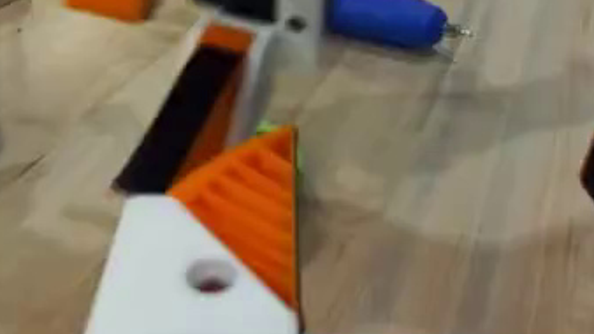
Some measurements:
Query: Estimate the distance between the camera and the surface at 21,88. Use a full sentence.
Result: The distance from the camera to the surface at 21,88 comes out to 49.1 cm.
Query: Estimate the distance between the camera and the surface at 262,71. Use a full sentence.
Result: The distance from the camera to the surface at 262,71 comes out to 26.3 cm.
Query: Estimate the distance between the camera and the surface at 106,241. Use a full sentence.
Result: The distance from the camera to the surface at 106,241 comes out to 37.7 cm.
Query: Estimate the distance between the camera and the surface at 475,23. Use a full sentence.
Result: The distance from the camera to the surface at 475,23 comes out to 61.6 cm.
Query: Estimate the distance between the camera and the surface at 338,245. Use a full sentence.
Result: The distance from the camera to the surface at 338,245 comes out to 38.5 cm.
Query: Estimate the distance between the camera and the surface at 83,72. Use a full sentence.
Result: The distance from the camera to the surface at 83,72 comes out to 51.0 cm.
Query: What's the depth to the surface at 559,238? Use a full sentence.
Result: The distance from the camera to the surface at 559,238 comes out to 40.2 cm.
